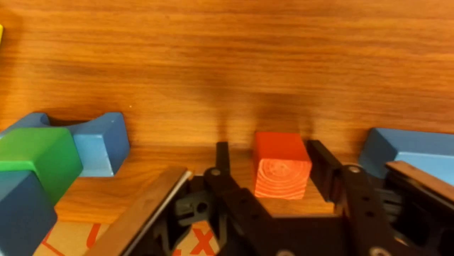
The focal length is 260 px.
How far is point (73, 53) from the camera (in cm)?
15.1
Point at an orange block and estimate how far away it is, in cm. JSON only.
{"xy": [282, 164], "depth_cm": 14.5}
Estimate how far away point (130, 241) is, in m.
0.08
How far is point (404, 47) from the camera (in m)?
0.14
